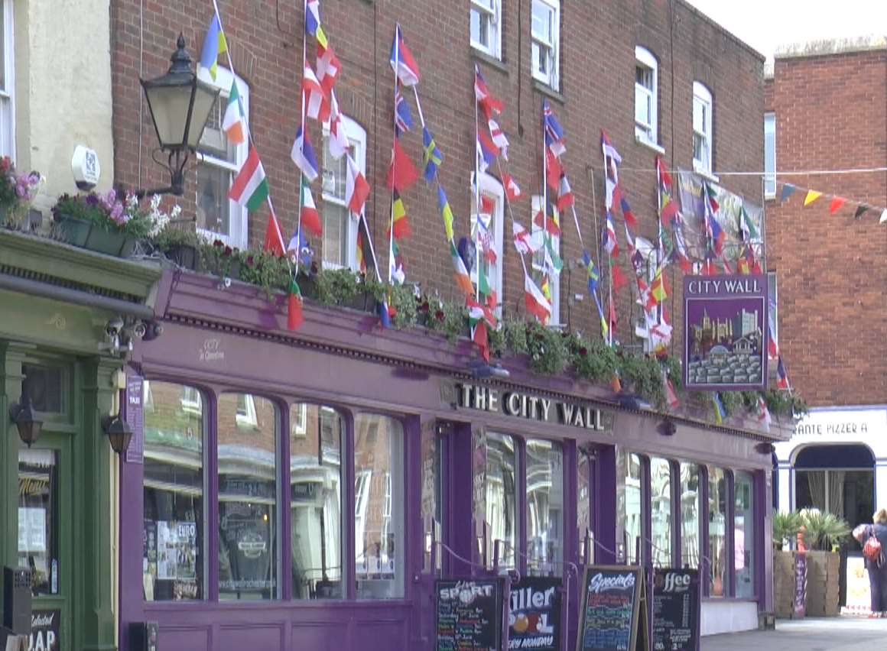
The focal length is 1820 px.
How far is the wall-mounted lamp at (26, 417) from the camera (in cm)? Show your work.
Opposite edges: (15, 403), (36, 440)
Actual span ≈ 29.7 cm
Span in the image = √((36 − 15)² + (440 − 403)²) = 43 px
Depth = focal length × actual span ÷ span in the image = 1820 × 29.7 ÷ 43 = 1257.1 cm
